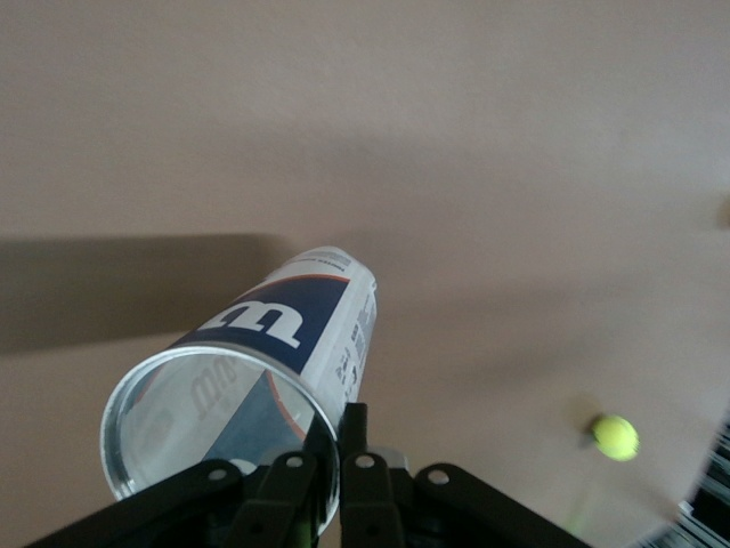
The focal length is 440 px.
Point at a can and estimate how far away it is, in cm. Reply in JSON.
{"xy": [226, 399], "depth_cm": 19.2}
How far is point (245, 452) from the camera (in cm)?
18.3
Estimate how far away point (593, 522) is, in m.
0.89
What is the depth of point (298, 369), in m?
0.14
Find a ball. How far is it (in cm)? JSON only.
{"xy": [614, 434], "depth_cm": 71.6}
